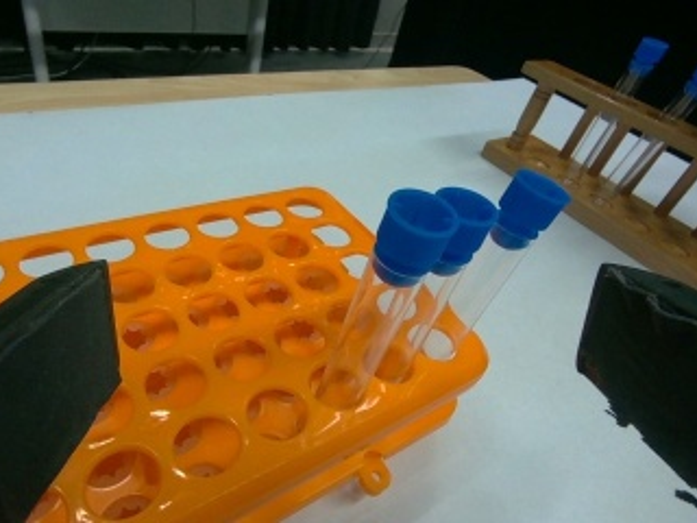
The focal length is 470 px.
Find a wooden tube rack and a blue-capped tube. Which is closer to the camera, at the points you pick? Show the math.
Wooden tube rack: at (674, 247), depth ≈ 33.9 cm
Blue-capped tube: at (417, 229), depth ≈ 10.1 cm
Depths: 10.1 < 33.9
Closer to the camera: blue-capped tube
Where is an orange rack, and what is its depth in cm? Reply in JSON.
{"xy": [214, 445], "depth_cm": 13.4}
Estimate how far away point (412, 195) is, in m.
0.109
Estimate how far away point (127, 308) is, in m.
0.161
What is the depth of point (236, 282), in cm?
18.0
